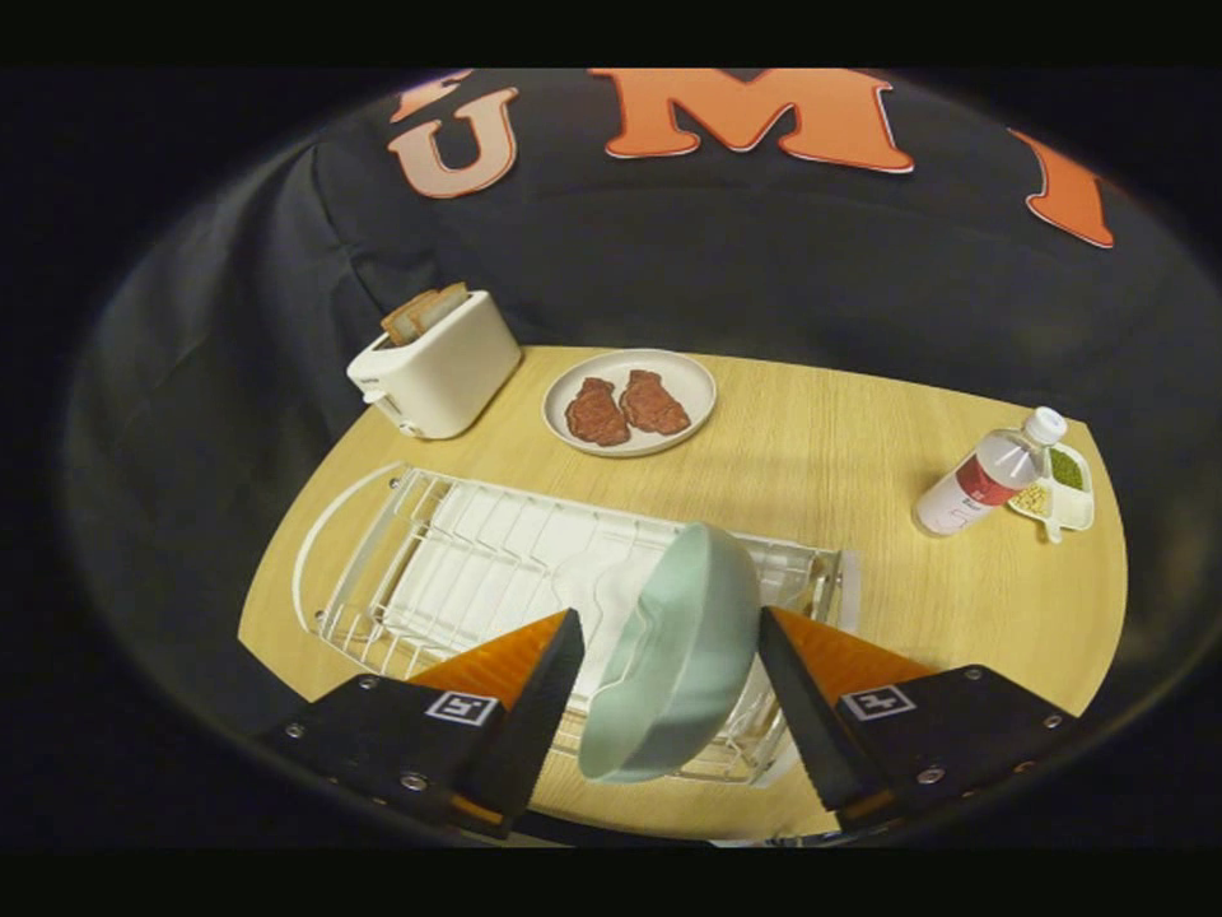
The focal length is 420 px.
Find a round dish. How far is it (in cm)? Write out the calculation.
Position in the image: (686, 380)
Endpoints: (544, 403), (714, 403)
Apparent size = 714 − 544 = 170 px
Real size ≈ 19.7 cm
Distance = focal length × real size / apparent size = 420 × 19.7 / 170 = 48.7 cm
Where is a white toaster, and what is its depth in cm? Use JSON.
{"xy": [432, 380], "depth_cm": 39.9}
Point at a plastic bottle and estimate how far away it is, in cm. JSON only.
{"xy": [1003, 466], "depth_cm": 22.4}
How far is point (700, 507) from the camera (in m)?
0.39
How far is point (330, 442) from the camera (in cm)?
74.1
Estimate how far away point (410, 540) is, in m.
0.40
